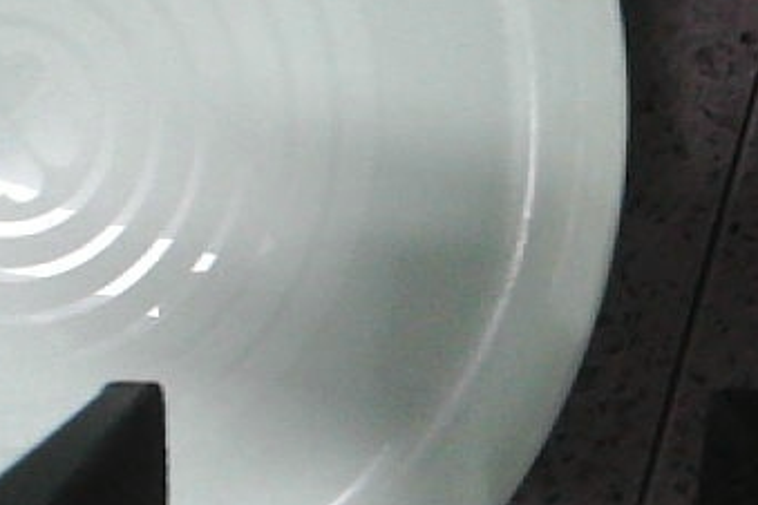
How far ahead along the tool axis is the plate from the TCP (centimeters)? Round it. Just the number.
6

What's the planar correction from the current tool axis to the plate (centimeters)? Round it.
left by 4; up by 3

